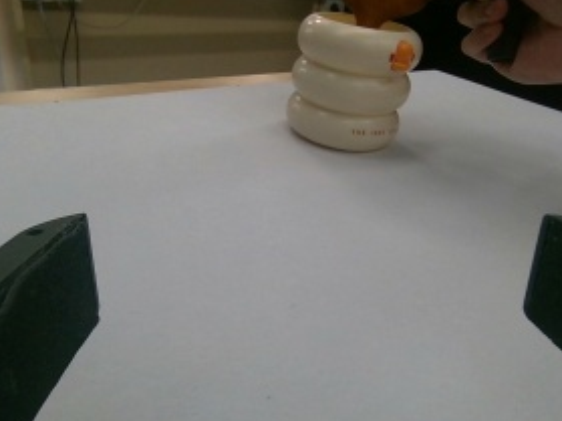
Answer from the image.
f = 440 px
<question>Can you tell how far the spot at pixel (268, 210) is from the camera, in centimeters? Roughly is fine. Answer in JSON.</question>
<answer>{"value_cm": 28}</answer>
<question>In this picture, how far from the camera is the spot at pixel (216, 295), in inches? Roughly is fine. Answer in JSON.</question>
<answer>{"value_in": 8}</answer>
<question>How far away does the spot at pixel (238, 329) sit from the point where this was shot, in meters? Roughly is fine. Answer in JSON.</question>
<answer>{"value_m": 0.19}</answer>
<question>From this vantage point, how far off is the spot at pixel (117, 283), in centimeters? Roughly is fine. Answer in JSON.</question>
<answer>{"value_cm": 20}</answer>
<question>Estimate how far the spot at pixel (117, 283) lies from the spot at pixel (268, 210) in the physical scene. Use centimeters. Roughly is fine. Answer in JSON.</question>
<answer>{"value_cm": 11}</answer>
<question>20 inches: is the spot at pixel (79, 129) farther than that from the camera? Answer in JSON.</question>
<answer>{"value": false}</answer>
